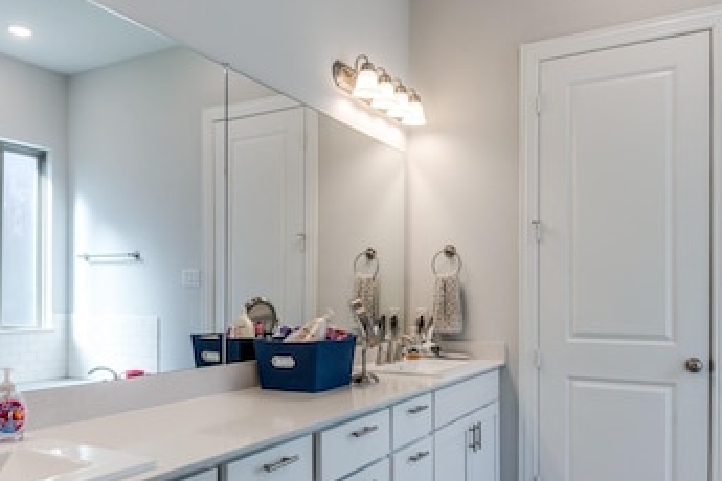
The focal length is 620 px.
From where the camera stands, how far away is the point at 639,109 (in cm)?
286

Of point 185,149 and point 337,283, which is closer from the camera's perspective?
point 185,149

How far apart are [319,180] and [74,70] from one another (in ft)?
3.80

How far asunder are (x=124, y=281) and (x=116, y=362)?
24 cm

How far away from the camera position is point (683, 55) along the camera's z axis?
9.16 ft

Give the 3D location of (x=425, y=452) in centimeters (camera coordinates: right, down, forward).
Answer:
(24, 78, 219)

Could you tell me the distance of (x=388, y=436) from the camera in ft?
6.34

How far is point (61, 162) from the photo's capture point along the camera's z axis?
1.65 m

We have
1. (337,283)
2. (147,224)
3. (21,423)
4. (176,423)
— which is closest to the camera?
(21,423)

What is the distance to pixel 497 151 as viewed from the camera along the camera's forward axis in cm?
317

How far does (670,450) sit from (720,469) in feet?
0.65

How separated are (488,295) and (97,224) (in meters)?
1.97

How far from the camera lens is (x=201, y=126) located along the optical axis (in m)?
2.08

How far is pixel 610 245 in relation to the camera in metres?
2.85

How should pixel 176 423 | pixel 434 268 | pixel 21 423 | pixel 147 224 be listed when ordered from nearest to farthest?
pixel 21 423 → pixel 176 423 → pixel 147 224 → pixel 434 268

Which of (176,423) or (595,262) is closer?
(176,423)

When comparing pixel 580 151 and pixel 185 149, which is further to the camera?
pixel 580 151

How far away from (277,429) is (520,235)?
191cm

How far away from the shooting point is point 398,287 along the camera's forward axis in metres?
3.21

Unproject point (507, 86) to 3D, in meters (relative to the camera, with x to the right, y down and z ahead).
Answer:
(0.73, -0.75, 3.19)

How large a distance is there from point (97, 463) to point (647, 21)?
2845 mm

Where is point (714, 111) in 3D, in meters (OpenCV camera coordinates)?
(1.49, -0.53, 2.70)

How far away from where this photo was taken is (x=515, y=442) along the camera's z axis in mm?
2964
